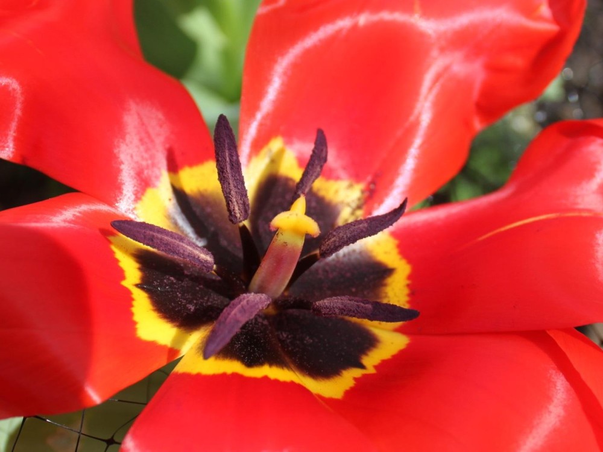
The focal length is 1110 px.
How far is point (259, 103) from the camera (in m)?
0.191
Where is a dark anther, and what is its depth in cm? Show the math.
Position in the image: (230, 171)
Edges: (219, 116), (240, 222)
Apparent size = sqrt((240 - 219)^2 + (222 - 116)^2) = 108 px
True size: about 1.7 cm
Depth = focal length * true size / apparent size = 1110 * 1.7 / 108 = 17.5 cm
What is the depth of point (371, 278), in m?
0.190
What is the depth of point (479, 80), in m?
0.195
